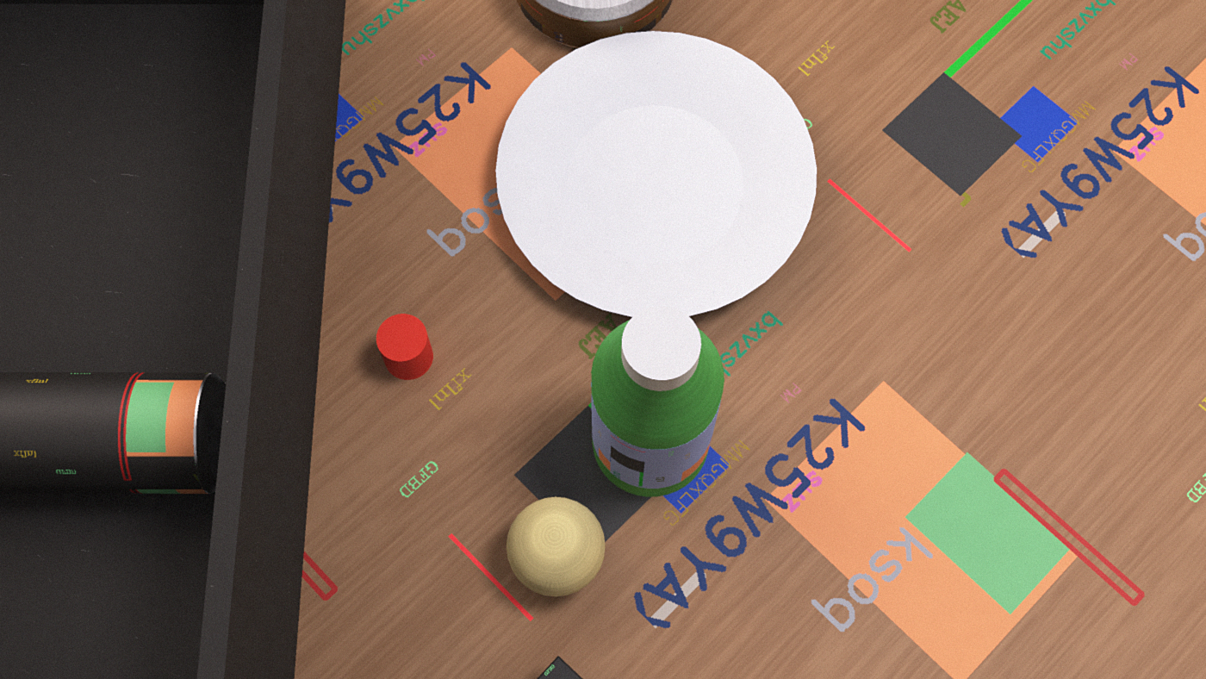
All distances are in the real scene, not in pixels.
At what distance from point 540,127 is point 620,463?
0.606 feet

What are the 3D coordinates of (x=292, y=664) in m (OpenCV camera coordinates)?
(-0.134, 0.141, 0.629)

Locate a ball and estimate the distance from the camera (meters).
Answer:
(556, 546), 0.610 meters

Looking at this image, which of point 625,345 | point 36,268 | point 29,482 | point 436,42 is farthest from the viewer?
point 436,42

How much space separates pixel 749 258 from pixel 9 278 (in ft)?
1.160

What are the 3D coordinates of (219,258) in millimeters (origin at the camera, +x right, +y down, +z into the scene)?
(-184, -39, 699)

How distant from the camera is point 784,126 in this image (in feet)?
2.332

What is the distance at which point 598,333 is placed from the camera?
27.15 inches

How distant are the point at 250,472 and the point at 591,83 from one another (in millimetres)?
278

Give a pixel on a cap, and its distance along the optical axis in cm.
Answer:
[405, 346], 65.9 cm

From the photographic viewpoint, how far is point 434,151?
723 millimetres

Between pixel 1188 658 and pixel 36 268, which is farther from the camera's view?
pixel 36 268

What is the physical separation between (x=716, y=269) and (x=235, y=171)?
0.791 feet

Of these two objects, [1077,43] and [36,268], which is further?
[1077,43]

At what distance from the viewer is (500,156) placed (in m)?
0.702

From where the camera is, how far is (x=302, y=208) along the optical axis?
25.50 inches

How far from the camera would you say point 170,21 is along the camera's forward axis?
0.746 m

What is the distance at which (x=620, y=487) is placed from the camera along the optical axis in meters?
0.661

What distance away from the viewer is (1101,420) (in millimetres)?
675
